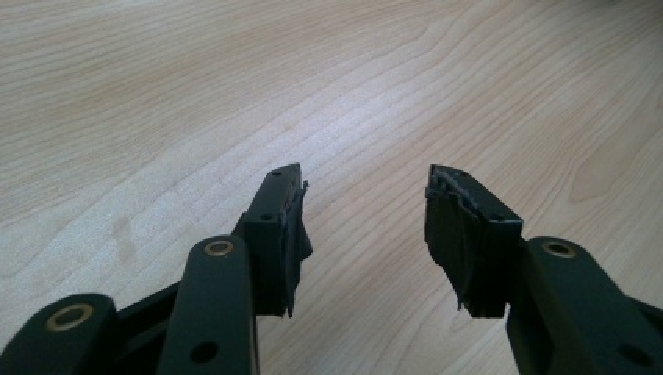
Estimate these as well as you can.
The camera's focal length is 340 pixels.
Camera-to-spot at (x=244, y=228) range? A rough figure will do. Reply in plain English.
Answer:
3 in from the camera.
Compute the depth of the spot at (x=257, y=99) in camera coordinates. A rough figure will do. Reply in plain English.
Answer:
Around 6 in.
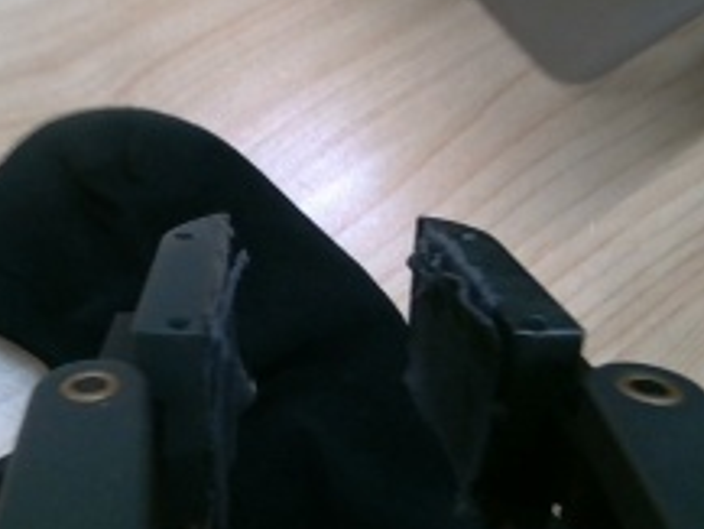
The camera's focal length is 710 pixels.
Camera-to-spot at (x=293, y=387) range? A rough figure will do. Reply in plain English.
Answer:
6 in from the camera.
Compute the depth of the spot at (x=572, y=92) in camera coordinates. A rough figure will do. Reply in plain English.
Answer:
Around 9 in.
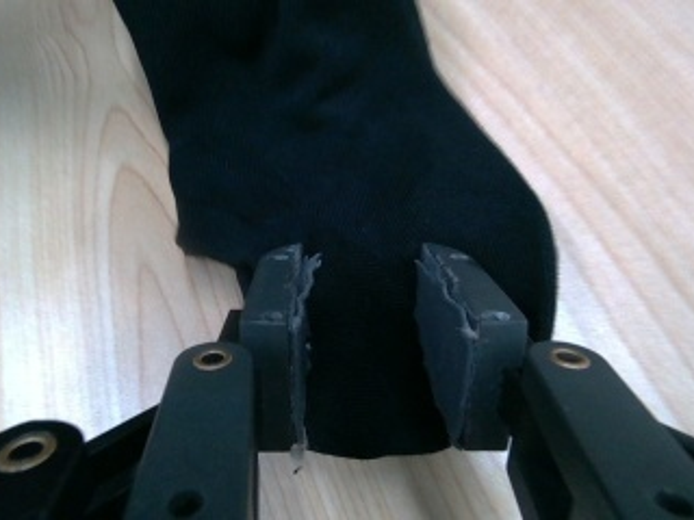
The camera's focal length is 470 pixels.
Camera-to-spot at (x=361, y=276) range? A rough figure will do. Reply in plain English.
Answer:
4 in from the camera.
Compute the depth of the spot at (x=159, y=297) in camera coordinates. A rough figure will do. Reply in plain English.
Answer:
Around 5 in.
